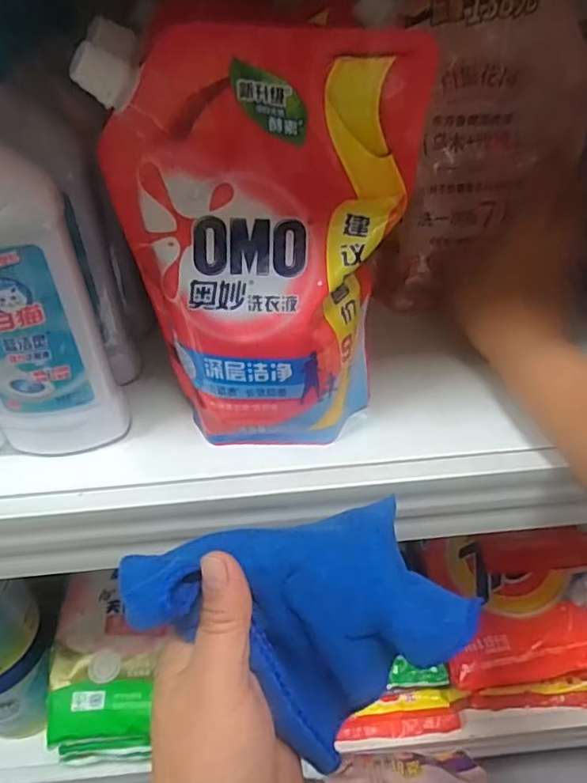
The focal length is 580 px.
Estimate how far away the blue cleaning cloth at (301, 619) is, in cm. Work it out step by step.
Opposite edges: (131, 554), (336, 771)
Physical span ≈ 14.3 cm
Apparent span = √((336 - 131)² + (771 - 554)²) = 299 px
Distance from the camera = focal length × physical span / apparent span = 580 × 14.3 / 299 = 27.7 cm
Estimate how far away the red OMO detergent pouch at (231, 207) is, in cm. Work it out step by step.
Opposite edges: (253, 24), (253, 443)
Physical span ≈ 24.1 cm
Apparent span = 443 - 24 = 419 px
Distance from the camera = focal length × physical span / apparent span = 580 × 24.1 / 419 = 33.4 cm
